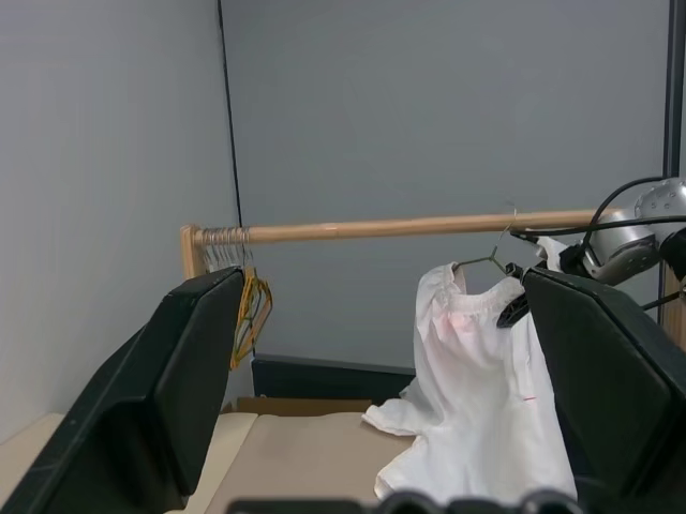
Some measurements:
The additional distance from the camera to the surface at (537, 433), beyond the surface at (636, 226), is 0.08 m.
